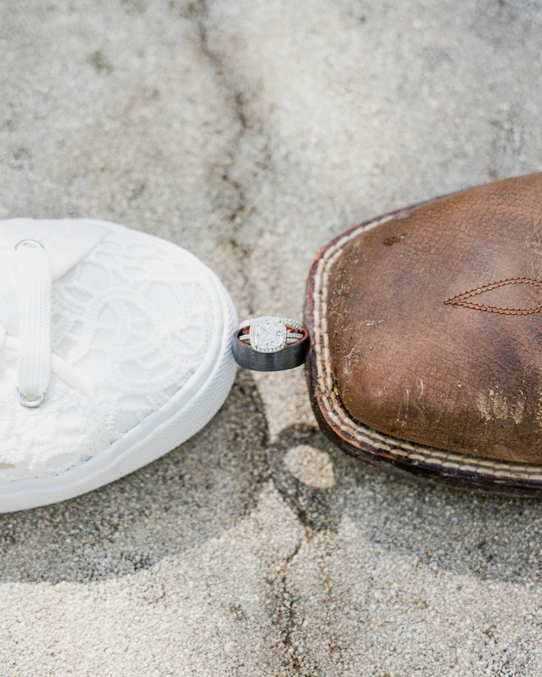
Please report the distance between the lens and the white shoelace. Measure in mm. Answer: 221
